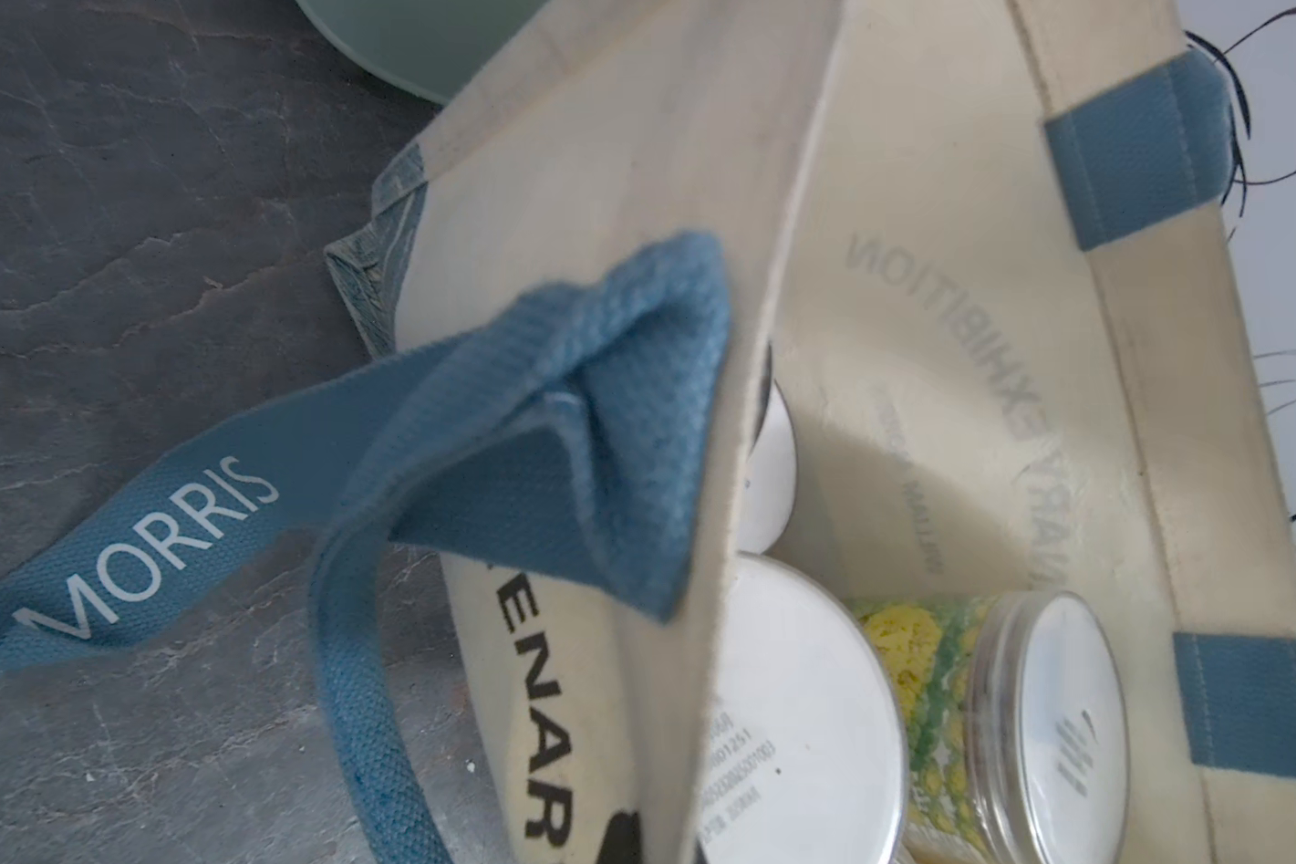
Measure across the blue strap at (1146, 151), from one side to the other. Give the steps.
Actual size ≈ 3.8 cm
Edges: (1120, 85), (1172, 215)
Size in the image = √((1172 − 1120)² + (215 − 85)²) = 140 px
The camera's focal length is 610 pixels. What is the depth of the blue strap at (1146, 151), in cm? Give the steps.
Distance = focal length × actual size ÷ size in the image = 610 × 3.8 ÷ 140 = 16.6 cm
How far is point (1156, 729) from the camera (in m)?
0.209
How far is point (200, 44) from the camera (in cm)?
23.1
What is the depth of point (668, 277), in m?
0.066
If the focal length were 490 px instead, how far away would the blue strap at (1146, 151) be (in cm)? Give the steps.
Distance = focal length × actual size ÷ size in the image = 490 × 3.8 ÷ 140 = 13.3 cm
